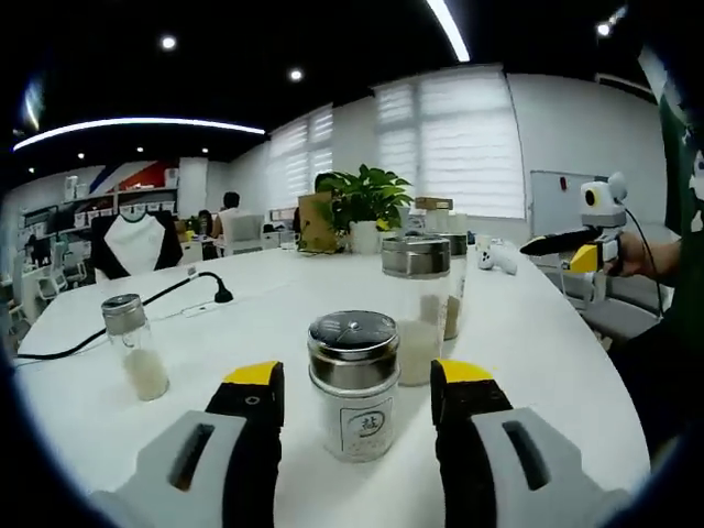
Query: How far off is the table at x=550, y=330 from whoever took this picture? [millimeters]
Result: 224 mm
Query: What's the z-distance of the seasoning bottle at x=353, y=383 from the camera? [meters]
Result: 0.088 m
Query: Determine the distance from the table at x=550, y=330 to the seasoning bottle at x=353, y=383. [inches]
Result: 11.7 in
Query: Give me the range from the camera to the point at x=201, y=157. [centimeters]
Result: 380.1 cm
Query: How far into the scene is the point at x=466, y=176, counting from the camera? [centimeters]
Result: 206.6 cm
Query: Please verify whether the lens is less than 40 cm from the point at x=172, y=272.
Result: No
